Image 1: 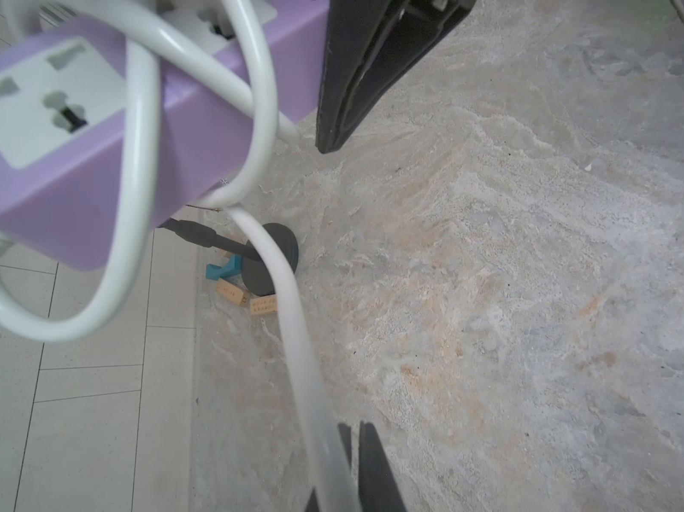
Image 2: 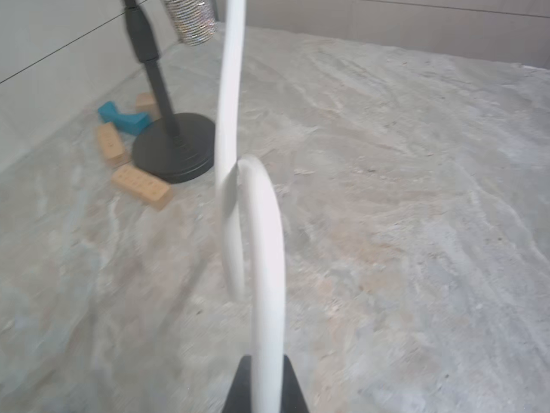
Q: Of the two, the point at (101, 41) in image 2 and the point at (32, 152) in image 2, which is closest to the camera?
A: the point at (32, 152) in image 2
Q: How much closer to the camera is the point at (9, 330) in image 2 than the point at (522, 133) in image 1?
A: 8.6 centimetres
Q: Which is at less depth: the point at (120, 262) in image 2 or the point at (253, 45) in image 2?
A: the point at (120, 262) in image 2
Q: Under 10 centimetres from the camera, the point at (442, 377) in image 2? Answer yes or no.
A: no
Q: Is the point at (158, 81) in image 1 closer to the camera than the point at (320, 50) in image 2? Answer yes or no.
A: yes
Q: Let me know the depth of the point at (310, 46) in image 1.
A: 10.3 centimetres
